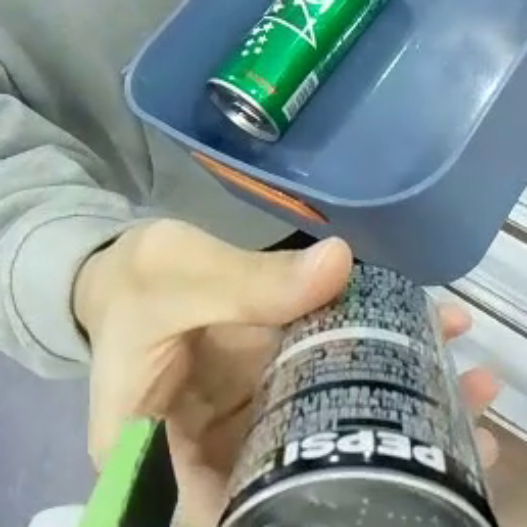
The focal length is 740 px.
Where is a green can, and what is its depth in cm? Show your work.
Pixel: (321, 13)
Edges: (272, 4), (340, 60)
Span in pixels = sqrt((340 - 272)**2 + (60 - 4)**2) = 88 px
Physical span ~ 5.1 cm
Depth = focal length * physical span / span in pixels = 740 * 5.1 / 88 = 42.9 cm
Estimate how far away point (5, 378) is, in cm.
176.3
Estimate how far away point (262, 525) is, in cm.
10.7
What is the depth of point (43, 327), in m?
0.29
